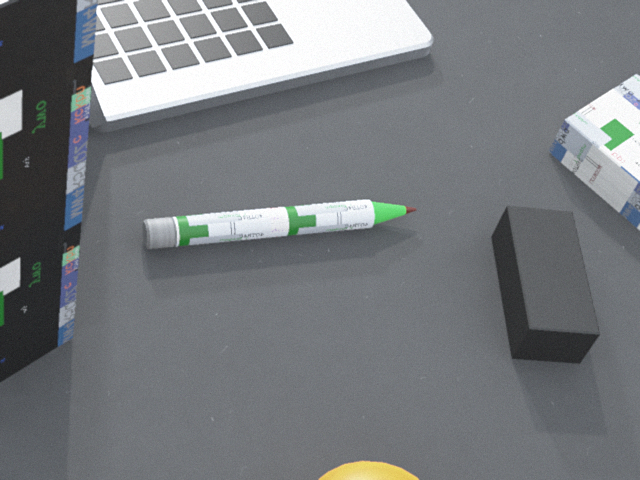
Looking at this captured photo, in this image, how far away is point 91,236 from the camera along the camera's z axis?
1.865 feet

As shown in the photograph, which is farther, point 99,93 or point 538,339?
point 99,93

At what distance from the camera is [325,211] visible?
0.589 m

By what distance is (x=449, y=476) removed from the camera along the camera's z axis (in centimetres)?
52.7

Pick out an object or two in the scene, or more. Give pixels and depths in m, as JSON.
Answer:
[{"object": "marker", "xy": [266, 223], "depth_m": 0.578}]

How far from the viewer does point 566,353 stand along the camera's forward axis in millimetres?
571

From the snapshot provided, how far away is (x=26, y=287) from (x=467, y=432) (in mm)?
207

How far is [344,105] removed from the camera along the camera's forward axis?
0.657 m

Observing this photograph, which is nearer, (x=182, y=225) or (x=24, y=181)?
(x=24, y=181)

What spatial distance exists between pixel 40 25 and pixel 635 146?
37.5 cm

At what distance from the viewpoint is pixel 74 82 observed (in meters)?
0.402

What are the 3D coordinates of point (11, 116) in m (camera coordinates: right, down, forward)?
(-0.100, -0.040, 0.390)

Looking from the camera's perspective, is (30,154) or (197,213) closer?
(30,154)

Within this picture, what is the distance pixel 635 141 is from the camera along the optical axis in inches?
25.42

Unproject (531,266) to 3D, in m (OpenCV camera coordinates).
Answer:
(0.101, 0.013, 0.576)

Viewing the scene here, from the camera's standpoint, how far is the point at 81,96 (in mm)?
410

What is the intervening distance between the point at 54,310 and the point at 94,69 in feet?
0.546

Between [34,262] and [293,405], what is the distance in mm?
137
